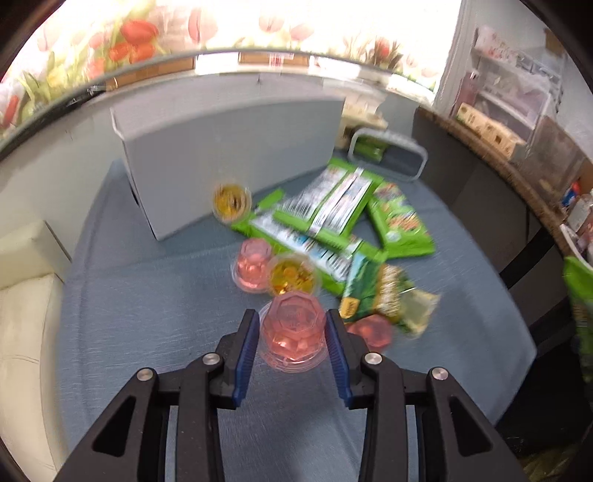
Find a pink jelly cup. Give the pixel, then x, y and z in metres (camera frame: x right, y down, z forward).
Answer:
[292,330], at (0.000, 0.033, 0.099)

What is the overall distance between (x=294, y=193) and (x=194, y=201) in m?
0.129

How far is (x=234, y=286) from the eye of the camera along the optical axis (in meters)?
0.196

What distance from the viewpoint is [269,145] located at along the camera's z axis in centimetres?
23.8

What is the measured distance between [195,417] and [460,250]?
35.7 centimetres

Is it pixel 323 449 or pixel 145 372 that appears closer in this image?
pixel 145 372

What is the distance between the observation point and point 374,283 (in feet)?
0.603

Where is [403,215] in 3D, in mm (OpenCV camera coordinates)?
(143, -53, 268)

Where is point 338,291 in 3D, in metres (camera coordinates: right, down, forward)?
(0.040, 0.032, 0.199)

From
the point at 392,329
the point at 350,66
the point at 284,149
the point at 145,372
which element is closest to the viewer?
the point at 145,372

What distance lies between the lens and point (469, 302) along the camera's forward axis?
21.5 cm

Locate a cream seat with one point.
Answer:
(26, 296)

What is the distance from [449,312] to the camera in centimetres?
20.4

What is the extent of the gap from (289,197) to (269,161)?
53 millimetres

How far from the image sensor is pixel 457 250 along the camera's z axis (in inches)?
10.59

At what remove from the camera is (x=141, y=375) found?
0.061 metres

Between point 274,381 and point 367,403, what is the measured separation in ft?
0.350

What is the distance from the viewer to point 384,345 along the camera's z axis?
0.148m

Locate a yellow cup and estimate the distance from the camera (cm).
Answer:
[231, 202], 22.6 cm

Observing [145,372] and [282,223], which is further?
[282,223]

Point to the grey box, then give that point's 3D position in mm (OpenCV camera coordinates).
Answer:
(229,155), at (-65, -103, 212)

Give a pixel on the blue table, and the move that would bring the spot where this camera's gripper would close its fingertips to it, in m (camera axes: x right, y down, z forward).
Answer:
(148, 296), offset (-0.131, 0.002, 0.045)
